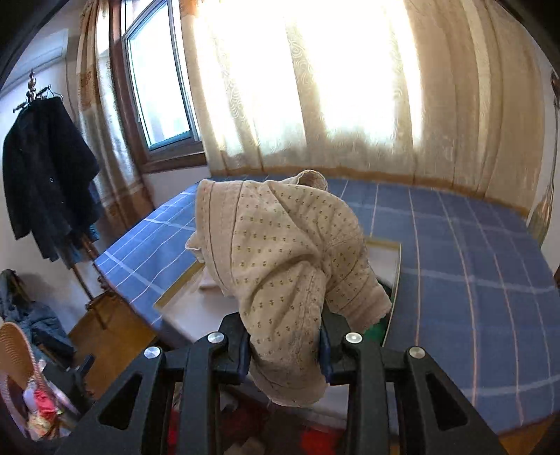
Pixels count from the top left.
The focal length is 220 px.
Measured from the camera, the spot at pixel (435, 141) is 38.9 cm away.
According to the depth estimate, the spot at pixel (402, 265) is 30.5 cm from the camera.
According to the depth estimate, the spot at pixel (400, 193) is 49.1 cm from the camera.
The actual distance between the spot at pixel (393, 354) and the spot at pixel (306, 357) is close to 3.5 cm.
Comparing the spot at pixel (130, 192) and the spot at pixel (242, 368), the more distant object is the spot at pixel (130, 192).
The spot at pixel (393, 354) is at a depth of 6.7 cm.
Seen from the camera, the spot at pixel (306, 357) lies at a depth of 7.7 cm.
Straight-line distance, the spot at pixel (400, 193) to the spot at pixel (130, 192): 150.6 cm.
